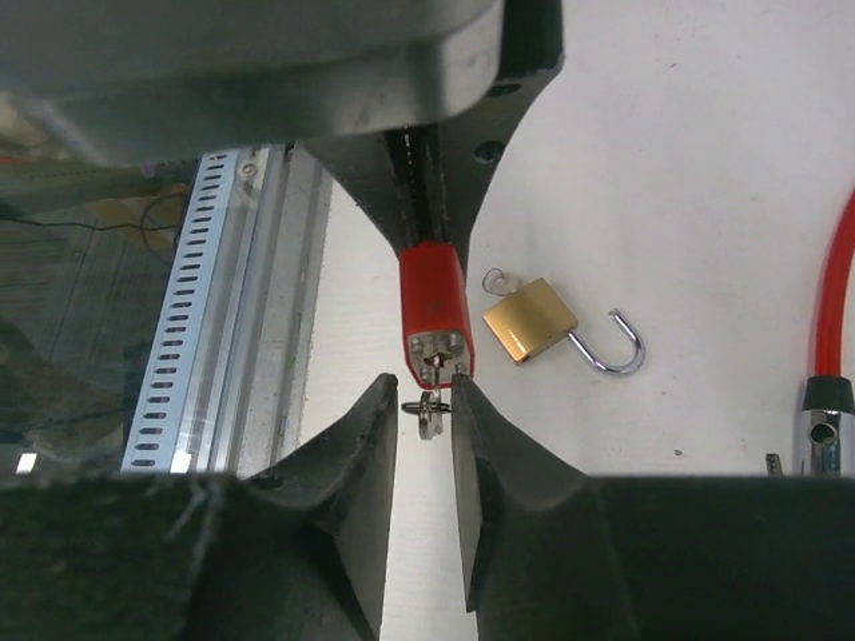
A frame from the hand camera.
The fingertips would draw even with the small brass padlock located at x=529, y=319 after a forward move of 130 mm.
Seen from the wrist camera, the small brass padlock located at x=529, y=319 is offset from the fingertips by 65 mm to the right.
